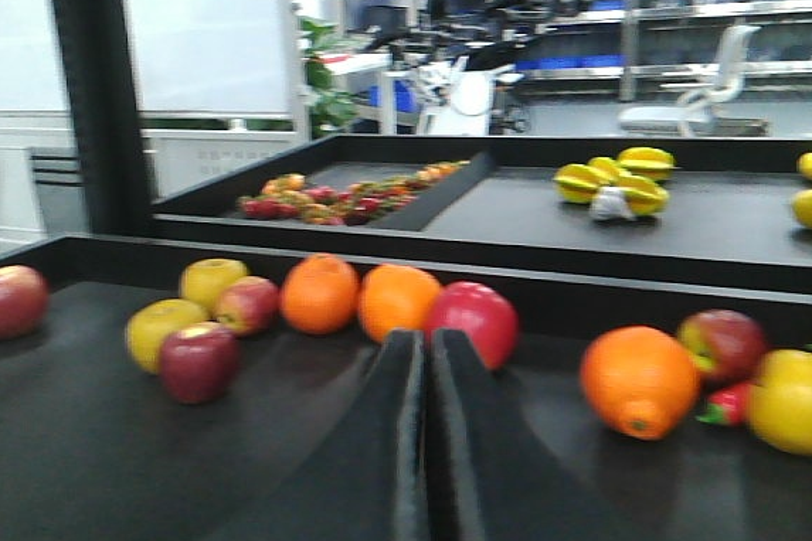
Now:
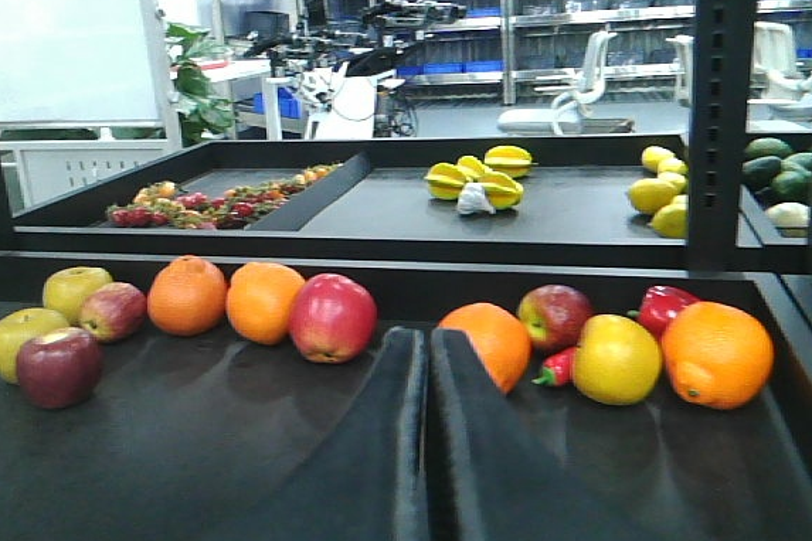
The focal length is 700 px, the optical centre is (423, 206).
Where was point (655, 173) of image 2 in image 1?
out of view
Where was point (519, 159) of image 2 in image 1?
[657, 162]
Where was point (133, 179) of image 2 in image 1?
[263, 170]
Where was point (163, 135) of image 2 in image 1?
[291, 127]
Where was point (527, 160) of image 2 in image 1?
[668, 164]
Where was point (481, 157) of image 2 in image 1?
[614, 159]
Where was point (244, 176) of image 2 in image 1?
[368, 170]
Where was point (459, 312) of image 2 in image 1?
[616, 335]
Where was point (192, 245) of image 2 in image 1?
[322, 241]
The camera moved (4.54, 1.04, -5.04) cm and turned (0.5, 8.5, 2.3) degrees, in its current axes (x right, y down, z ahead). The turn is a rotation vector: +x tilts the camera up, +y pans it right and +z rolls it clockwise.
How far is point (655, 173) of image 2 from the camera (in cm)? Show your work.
Same point in image 1: out of view, so can't triangulate
Estimated depth ≈ 145.8 cm
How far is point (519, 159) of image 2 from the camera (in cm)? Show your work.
Same point in image 1: (657, 162)
Lens distortion: small
Corrected for the turn = (657, 162) rotated by (-0.5, -8.5, -2.3) degrees = (544, 163)
Shift in x = 544 − 519 = 25 px
Pixels from centre = 544 − 423 = 121 px
Depth = (focal length × move right − pixels from centre × move ahead) / shift = (700 × 4.54 − 121 × (-5.04)) / 25 = (3178 − (-609.84)) / 25 = 3787.84 / 25 = 151.5 cm
